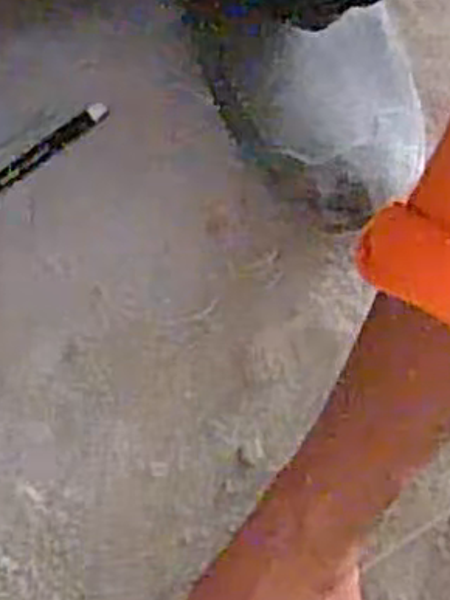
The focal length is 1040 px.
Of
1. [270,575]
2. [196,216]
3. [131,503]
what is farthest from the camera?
[196,216]

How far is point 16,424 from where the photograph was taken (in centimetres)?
53.9

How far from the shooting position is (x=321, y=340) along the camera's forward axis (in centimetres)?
54.1

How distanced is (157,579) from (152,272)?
15.7cm

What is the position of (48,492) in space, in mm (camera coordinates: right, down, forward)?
(-85, 93, 524)

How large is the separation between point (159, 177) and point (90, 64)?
0.078 m

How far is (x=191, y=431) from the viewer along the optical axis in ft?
1.753

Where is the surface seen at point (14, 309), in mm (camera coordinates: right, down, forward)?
(-112, 4, 561)

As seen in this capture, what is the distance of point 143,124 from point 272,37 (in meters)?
0.090

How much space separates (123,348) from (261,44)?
0.596 feet

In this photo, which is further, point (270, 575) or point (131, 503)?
point (131, 503)

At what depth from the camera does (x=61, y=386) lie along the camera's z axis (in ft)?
1.784

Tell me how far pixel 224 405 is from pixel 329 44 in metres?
0.203

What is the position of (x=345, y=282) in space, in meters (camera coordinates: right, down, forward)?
(0.064, -0.009, 0.551)

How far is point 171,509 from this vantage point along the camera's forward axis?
1.711ft

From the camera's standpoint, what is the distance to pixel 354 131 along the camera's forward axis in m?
0.550

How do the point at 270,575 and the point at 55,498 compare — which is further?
the point at 55,498

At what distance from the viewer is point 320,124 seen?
0.553 m

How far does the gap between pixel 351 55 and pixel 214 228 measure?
0.401 ft

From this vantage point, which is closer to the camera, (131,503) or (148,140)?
(131,503)

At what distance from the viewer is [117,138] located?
0.589m

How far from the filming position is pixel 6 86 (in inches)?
23.14

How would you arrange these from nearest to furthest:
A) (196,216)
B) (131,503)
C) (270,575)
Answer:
(270,575) < (131,503) < (196,216)
